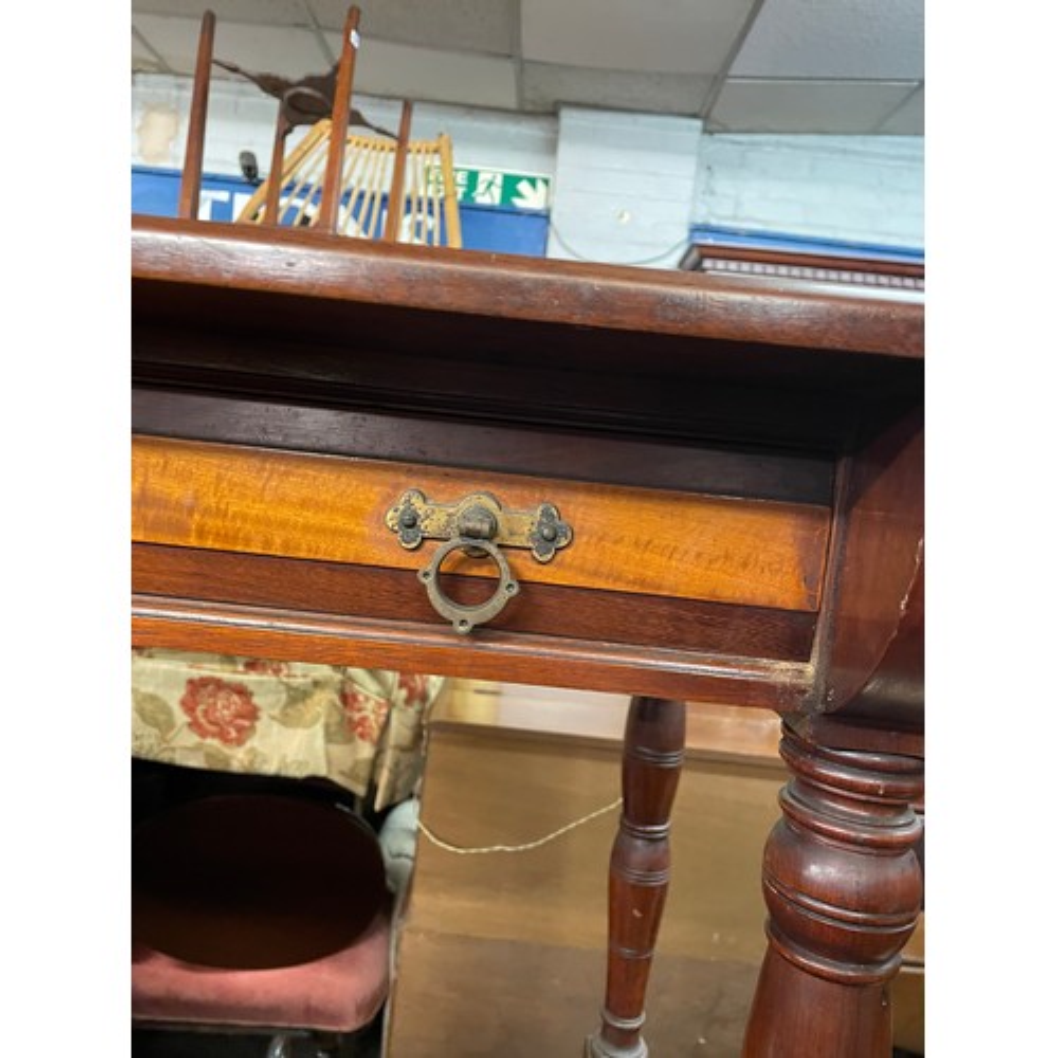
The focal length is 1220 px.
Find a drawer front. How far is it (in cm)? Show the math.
Position in the image: (373, 487)
Endpoints: (138, 487), (824, 563)
Span in the image = √((824 - 138)² + (563 - 487)²) = 690 px
Physical span ≈ 37.0 cm
Depth = focal length × physical span / span in the image = 1220 × 37.0 / 690 = 65.4 cm
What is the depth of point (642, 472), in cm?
65.1
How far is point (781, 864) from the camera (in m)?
0.65
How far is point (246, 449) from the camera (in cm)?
65.5
